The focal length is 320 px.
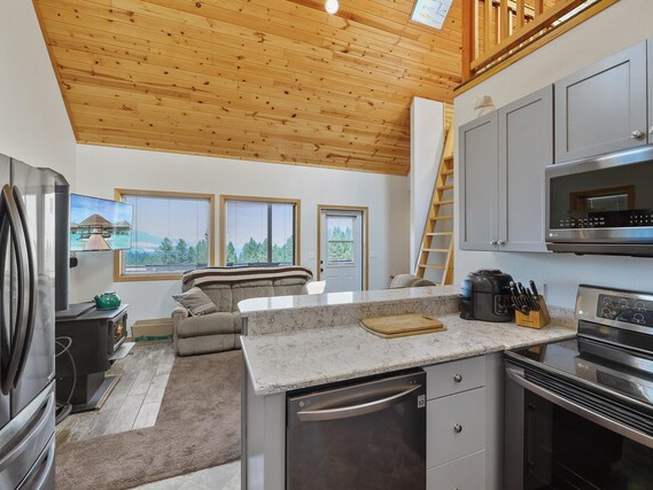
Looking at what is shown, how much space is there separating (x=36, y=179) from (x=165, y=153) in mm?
3792

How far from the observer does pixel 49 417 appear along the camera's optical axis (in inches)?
54.8

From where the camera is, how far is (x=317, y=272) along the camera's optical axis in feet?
18.3

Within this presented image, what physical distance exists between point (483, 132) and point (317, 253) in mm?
3861

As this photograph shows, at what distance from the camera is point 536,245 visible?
1.64m

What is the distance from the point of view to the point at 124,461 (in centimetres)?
204

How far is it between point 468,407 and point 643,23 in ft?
6.49

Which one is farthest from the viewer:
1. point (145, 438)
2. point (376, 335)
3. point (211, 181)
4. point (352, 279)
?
point (352, 279)

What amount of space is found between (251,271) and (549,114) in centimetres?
393

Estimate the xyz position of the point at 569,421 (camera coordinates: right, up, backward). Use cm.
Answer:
(90, -65, -116)

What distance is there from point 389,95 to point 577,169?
12.4ft

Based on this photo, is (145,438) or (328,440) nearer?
(328,440)

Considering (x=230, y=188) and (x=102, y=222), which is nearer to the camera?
(x=102, y=222)

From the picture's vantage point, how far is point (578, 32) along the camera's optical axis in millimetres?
1768

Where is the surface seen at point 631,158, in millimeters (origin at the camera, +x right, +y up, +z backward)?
(1157, 326, -1184)

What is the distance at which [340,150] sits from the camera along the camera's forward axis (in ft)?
17.6

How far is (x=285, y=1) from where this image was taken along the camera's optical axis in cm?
345

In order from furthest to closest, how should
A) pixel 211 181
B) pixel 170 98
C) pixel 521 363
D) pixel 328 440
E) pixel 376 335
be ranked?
pixel 211 181, pixel 170 98, pixel 376 335, pixel 521 363, pixel 328 440

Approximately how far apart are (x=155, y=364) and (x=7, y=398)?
2866mm

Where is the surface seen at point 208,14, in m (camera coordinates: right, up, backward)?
(-1.22, 2.39, -3.40)

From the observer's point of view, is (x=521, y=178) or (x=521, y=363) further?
(x=521, y=178)

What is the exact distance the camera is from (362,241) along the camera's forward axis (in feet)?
19.5

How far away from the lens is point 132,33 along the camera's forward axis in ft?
11.3
